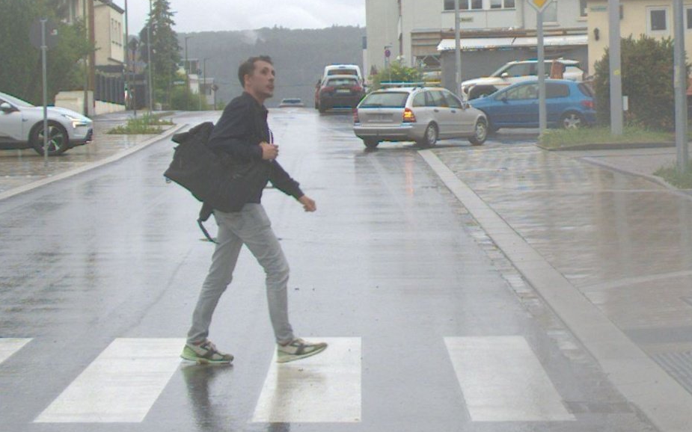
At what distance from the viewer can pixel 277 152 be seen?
46.5 feet

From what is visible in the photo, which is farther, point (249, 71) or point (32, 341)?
point (32, 341)

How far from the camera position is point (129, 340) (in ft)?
50.6

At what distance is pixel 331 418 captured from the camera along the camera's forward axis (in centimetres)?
1200

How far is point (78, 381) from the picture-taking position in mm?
13380

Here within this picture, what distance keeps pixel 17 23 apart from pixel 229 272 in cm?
5756

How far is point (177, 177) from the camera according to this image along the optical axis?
14029mm

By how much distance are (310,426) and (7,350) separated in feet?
12.3

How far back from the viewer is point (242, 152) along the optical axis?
1403cm

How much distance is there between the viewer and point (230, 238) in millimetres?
14297

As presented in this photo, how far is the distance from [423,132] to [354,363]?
43996 millimetres

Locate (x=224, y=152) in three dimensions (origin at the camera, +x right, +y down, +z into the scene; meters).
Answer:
(-0.66, -0.35, 14.00)

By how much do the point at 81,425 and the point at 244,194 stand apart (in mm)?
2552

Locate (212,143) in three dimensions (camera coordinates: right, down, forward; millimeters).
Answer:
(-731, -395, 13983)

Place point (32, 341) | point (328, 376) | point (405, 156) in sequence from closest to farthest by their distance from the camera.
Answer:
point (328, 376) < point (32, 341) < point (405, 156)

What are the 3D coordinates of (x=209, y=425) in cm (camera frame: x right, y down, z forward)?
(-76, 116, 1437)

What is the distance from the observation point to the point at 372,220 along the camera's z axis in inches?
2303

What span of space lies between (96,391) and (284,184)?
1951 millimetres

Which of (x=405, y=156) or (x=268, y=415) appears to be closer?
(x=268, y=415)

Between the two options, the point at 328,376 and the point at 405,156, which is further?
the point at 405,156

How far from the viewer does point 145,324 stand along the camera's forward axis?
651 inches

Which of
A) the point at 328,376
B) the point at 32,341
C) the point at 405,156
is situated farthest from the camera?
the point at 405,156

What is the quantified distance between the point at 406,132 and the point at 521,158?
49751mm
